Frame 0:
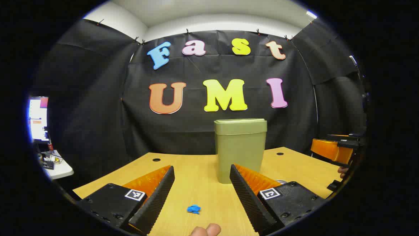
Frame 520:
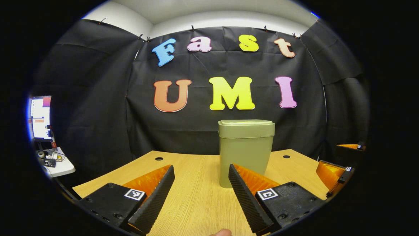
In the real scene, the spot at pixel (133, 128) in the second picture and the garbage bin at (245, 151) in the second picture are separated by 849 millimeters, point to point.
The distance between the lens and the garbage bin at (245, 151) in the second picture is 325 millimeters.
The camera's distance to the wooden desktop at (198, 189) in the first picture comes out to 347 millimeters.
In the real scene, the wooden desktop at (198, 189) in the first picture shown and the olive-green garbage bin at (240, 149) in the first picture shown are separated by 229 millimeters, point to point.
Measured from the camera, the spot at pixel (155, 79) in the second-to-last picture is 821 millimeters away.
